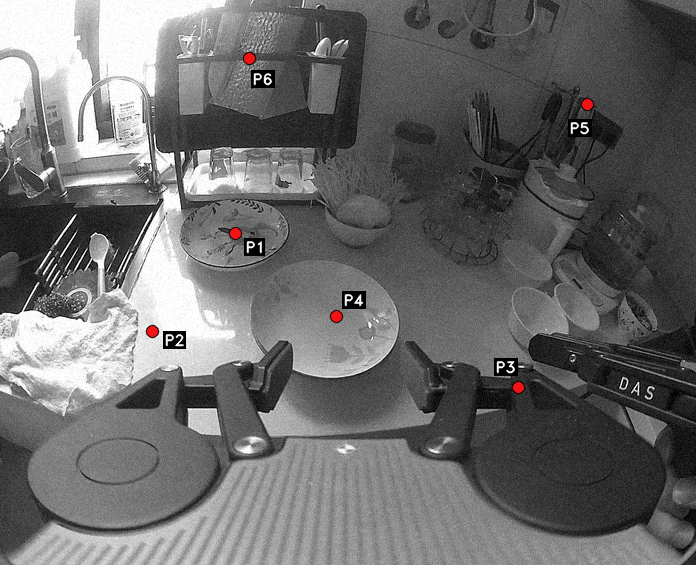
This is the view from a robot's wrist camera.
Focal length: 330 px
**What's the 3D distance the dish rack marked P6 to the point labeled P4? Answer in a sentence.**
The dish rack marked P6 and the point labeled P4 are 413 millimeters apart.

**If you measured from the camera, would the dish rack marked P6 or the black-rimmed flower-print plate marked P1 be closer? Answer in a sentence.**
Of the black-rimmed flower-print plate marked P1 and the dish rack marked P6, the one nearer the lens is the dish rack.

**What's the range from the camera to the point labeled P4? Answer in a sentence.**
Looking through the camera, the point labeled P4 is about 435 millimeters away.

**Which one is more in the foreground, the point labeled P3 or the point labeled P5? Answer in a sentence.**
Of the point labeled P3 and the point labeled P5, nearest the camera position is the point labeled P3.

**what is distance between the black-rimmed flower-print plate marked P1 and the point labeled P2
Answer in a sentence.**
The straight-line distance between the black-rimmed flower-print plate marked P1 and the point labeled P2 is 225 millimeters.

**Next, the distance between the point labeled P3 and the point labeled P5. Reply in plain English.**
Straight-line distance, the point labeled P3 to the point labeled P5: 837 millimeters.

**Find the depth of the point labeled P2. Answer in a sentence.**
The point labeled P2 appears at a camera distance of 370 millimeters.

